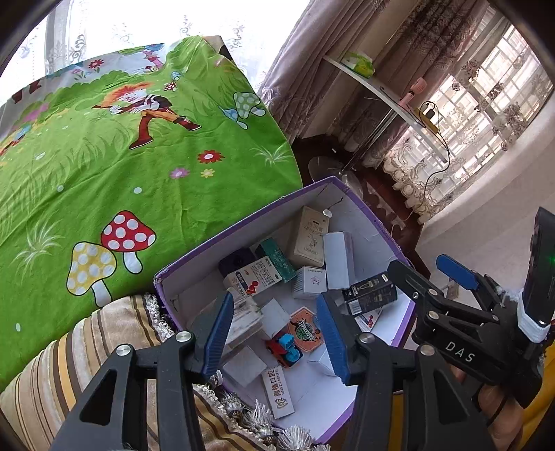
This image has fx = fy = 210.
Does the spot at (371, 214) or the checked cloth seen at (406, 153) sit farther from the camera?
The camera can't see the checked cloth from here.
Looking at this photo, would you say the spot at (177, 188) is nearer to the camera than the spot at (417, 142)?
Yes
At which pixel can you see the green cartoon sheet, and how far away, in inches?
(104, 156), 8.1 in
